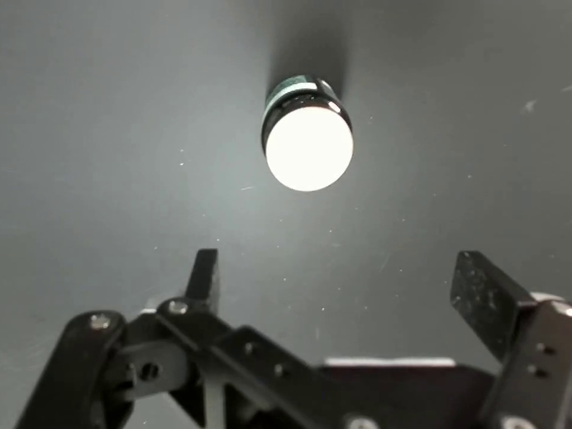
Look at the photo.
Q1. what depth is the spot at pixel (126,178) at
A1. 409 mm.

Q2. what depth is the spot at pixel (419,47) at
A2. 369 mm.

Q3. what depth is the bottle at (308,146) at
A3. 276 mm.

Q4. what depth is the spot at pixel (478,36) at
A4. 367 mm.

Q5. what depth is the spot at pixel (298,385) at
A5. 80 mm.

